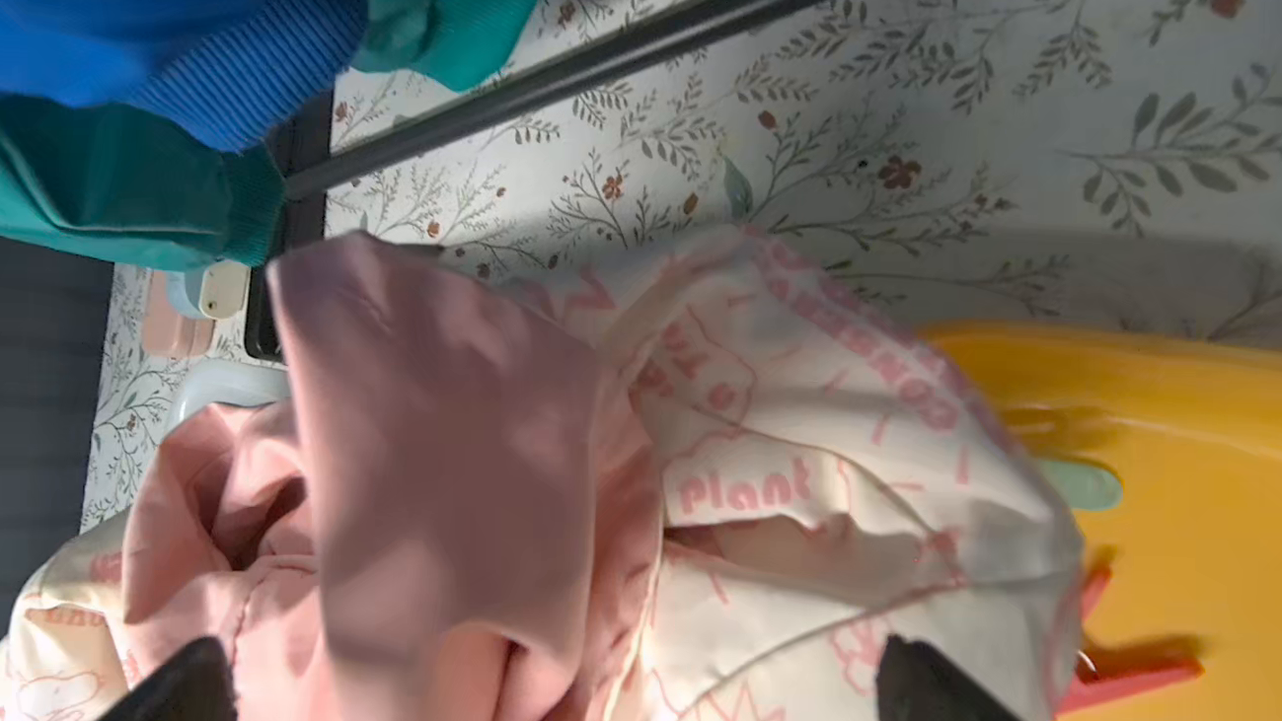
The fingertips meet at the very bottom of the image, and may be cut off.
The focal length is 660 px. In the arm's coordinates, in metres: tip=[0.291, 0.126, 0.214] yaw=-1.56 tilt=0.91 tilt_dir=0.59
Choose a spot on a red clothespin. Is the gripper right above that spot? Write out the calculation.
Red clothespin: pixel (1099, 685)
Where the gripper would land: (727, 619)
Gap right in the image ≈ 0.063 m
Gap up in the image ≈ -0.031 m
Image right, in the arm's axes = (cos(yaw), sin(yaw)) = (cos(-1.56), sin(-1.56)) = (0.011, -1.000)
Image up, in the arm's axes = (-sin(yaw), cos(yaw)) = (1.000, 0.011)
Move = gap right * image right + gap up * image up = 0.063 * (0.011, -1.000) + (-0.031) * (1.000, 0.011) = (-0.030, -0.063) m
Target = tip + move = (0.291, 0.126) + (-0.030, -0.063) = (0.261, 0.063) m
Distance to move = sqrt((-0.030)^2 + (-0.063)^2) = 0.070 m
Lined up (within 0.02 m)? 0.070 >= 0.02, so no
